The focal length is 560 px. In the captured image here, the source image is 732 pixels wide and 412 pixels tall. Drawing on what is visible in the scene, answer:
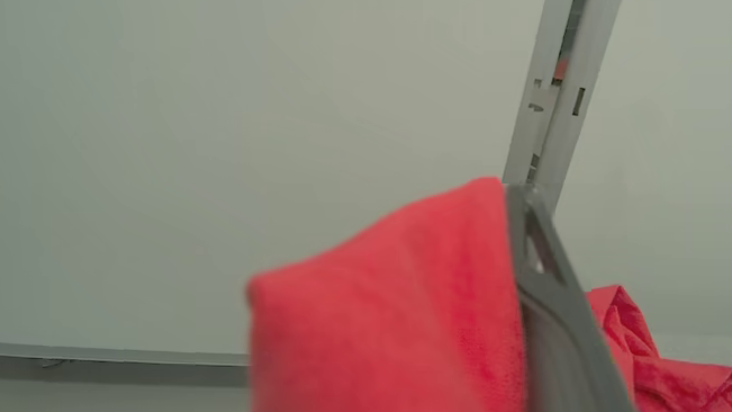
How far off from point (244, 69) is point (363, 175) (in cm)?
17.7

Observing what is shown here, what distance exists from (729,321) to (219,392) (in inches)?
30.00

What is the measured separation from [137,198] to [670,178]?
2.140 ft

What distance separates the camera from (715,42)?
579 millimetres

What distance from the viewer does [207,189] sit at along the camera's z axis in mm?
681

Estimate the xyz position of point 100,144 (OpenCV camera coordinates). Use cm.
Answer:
(-28.0, -6.8, 65.4)

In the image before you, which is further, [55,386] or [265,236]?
[55,386]

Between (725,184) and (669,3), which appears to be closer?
(669,3)

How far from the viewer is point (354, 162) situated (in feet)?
2.180

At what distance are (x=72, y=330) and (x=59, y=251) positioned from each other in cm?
11.5

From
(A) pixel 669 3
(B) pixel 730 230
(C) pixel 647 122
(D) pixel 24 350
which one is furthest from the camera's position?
(D) pixel 24 350

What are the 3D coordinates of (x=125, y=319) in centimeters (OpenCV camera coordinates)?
(-29.1, 13.8, 76.7)

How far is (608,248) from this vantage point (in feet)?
2.370

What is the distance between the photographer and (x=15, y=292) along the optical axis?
2.442 feet

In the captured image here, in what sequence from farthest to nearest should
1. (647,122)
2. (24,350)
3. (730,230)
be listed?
(24,350) > (730,230) > (647,122)

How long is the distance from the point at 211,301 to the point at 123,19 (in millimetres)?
350

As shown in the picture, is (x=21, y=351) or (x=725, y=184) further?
(x=21, y=351)

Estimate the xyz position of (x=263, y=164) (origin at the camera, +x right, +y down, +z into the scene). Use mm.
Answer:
(-113, -48, 666)

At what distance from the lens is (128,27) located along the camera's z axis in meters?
0.593

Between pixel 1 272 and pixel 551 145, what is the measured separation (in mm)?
663

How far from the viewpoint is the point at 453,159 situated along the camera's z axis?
663 mm

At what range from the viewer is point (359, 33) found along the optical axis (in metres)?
0.592

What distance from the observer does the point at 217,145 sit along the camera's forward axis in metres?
0.654
